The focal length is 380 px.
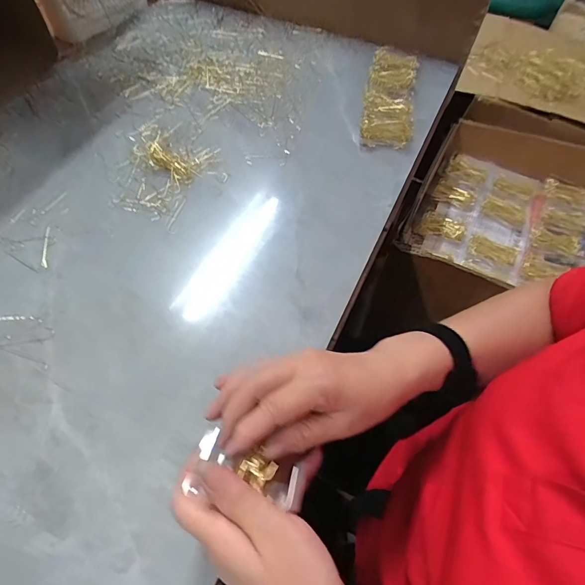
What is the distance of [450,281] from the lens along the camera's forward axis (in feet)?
1.853

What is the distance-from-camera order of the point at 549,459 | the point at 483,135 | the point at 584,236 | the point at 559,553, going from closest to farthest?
the point at 559,553 → the point at 549,459 → the point at 584,236 → the point at 483,135

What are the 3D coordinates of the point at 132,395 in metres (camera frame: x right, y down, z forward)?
(-0.140, 0.090, 0.337)

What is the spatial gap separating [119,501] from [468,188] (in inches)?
27.82

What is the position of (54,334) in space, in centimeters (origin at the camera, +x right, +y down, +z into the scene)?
(-23.0, 4.1, 37.2)

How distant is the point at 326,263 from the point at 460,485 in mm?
243

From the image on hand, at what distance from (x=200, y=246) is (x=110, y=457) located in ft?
0.737

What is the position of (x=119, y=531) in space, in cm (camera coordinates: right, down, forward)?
(-12.9, 17.8, 28.7)

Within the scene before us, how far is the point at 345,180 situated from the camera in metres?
0.488

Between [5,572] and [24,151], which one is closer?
[5,572]

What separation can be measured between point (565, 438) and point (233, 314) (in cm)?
28.0

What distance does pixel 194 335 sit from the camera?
1.210ft

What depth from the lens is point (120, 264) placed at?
0.416 m

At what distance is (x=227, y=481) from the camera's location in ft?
0.764

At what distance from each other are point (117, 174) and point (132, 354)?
260 millimetres

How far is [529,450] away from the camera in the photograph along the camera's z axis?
22.5 cm

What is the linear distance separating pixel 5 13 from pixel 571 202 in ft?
3.035

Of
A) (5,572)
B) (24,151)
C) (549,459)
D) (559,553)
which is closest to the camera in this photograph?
(559,553)

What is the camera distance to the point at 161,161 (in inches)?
19.40

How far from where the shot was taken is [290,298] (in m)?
0.399

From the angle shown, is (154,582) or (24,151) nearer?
(154,582)

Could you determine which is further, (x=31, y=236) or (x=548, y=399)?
(x=31, y=236)

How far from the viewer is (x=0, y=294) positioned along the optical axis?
395 millimetres
